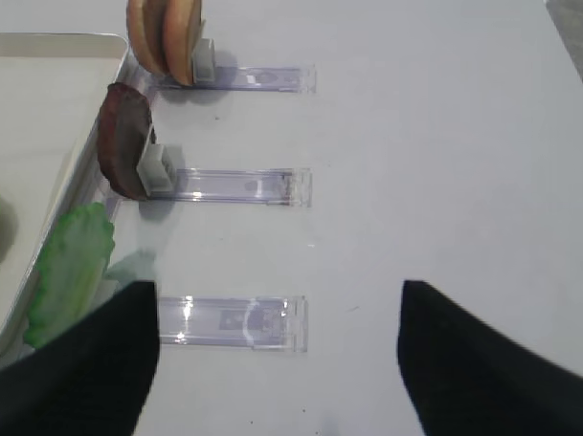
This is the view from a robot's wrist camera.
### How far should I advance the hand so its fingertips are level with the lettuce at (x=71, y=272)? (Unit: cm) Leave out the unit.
13.7

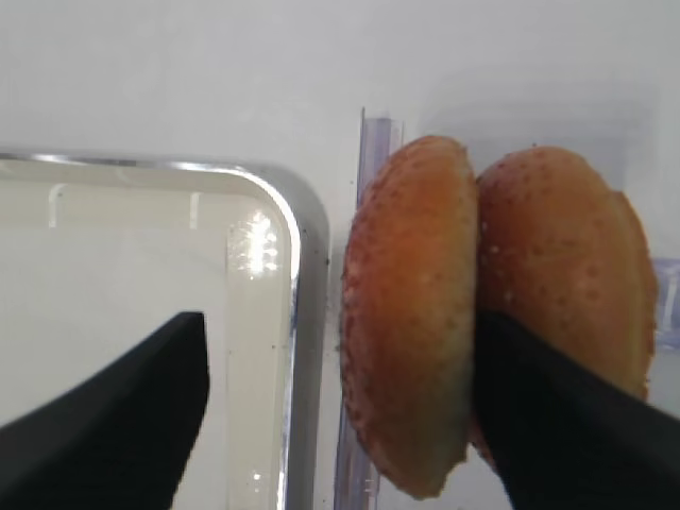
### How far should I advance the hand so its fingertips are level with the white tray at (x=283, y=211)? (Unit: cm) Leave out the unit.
7.4

